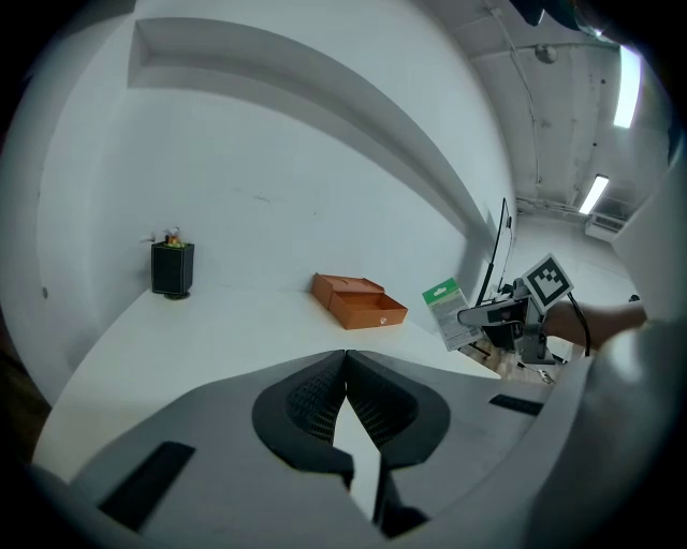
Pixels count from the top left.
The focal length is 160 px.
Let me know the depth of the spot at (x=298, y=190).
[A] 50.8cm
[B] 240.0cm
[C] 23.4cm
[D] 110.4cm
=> [A]
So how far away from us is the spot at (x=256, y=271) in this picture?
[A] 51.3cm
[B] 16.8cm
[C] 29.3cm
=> [A]
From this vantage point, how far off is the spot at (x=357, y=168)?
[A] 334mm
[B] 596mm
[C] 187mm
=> [B]
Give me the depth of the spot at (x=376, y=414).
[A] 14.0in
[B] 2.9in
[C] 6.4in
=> [B]
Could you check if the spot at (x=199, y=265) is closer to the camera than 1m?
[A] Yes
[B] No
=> [A]
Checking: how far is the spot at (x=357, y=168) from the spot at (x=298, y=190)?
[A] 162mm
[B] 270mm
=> [B]
